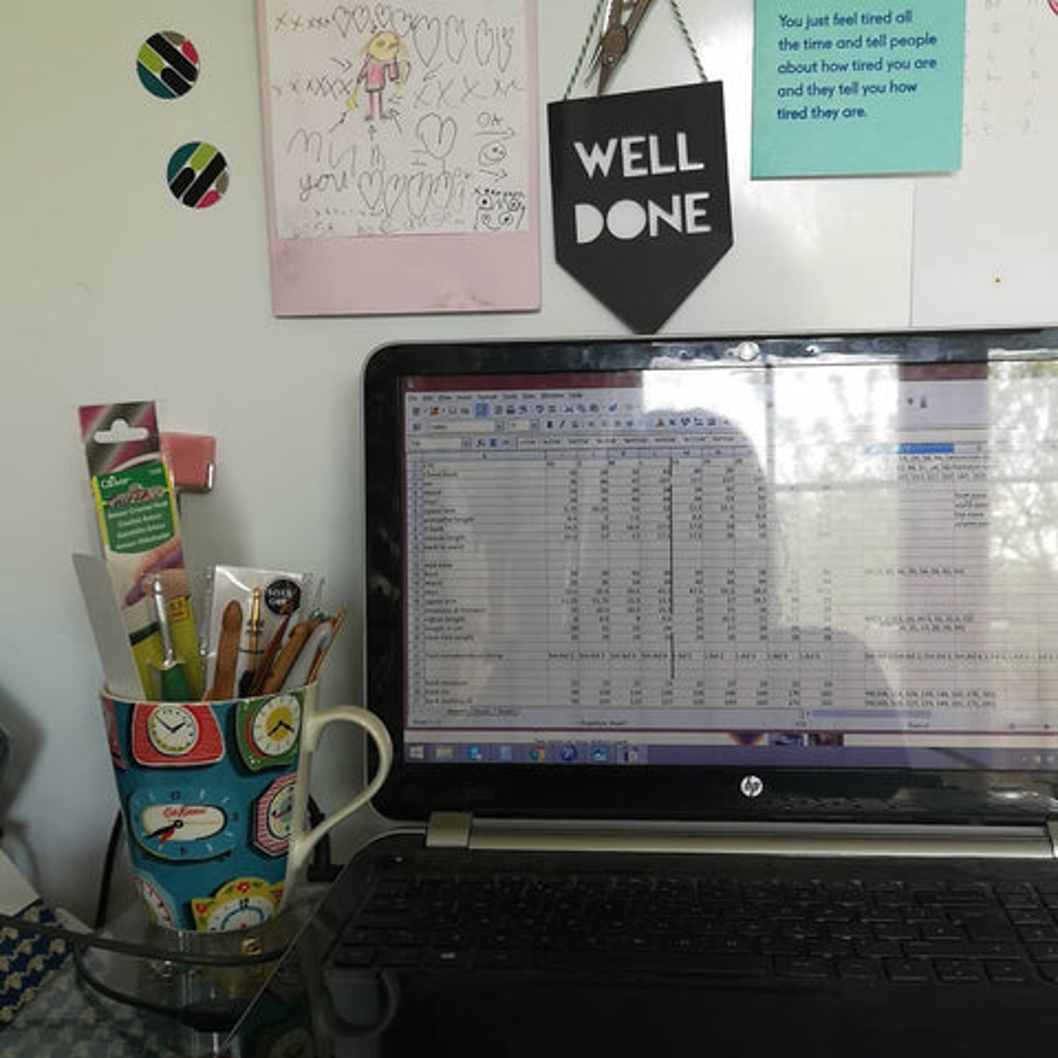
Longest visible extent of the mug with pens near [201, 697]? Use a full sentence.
The overall length of the mug with pens near [201, 697] works out to 25.5 centimetres.
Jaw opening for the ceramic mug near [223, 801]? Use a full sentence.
The ceramic mug near [223, 801] is approximately 11.9 centimetres in width.
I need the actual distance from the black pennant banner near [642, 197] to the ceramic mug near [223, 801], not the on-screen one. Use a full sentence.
Measured in 3D, the distance from the black pennant banner near [642, 197] to the ceramic mug near [223, 801] is 38.0 centimetres.
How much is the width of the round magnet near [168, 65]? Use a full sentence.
From the image, the width of the round magnet near [168, 65] is estimated at 3.6 centimetres.
